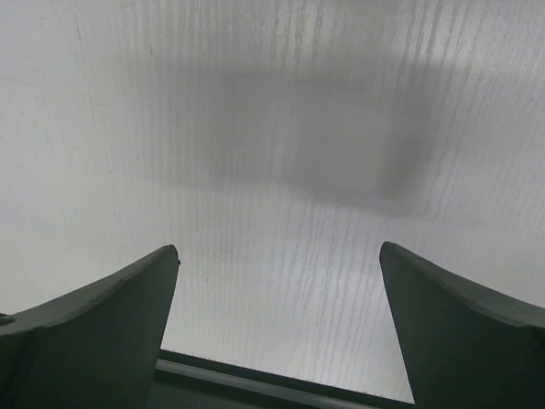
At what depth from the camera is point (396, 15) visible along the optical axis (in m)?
0.128

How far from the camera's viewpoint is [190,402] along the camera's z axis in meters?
0.268

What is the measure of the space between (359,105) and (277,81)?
1.38 inches

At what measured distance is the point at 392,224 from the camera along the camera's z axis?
167 mm

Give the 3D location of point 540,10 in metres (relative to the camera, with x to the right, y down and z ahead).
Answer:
(0.091, -0.066, 0.119)

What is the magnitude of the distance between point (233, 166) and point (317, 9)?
74 mm

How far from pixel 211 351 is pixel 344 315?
0.097 m

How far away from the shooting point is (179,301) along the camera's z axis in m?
0.220

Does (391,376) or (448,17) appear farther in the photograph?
(391,376)

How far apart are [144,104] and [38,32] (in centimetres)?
5.3

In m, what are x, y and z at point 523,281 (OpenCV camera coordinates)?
(0.121, 0.037, 0.167)

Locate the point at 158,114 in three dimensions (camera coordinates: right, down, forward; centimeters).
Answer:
(-5.2, -4.1, 16.5)

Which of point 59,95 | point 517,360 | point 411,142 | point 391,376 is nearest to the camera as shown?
point 517,360

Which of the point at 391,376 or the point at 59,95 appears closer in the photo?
the point at 59,95

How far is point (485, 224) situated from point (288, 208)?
90mm

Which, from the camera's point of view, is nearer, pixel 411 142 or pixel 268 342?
pixel 411 142

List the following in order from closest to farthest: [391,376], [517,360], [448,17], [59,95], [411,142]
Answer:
[517,360]
[448,17]
[411,142]
[59,95]
[391,376]

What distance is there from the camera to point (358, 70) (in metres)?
0.139

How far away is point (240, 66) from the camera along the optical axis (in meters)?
0.148

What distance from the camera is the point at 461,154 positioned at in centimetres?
14.6

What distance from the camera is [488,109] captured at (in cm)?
13.6

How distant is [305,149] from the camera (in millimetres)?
159

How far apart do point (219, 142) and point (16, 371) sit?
12.1 centimetres
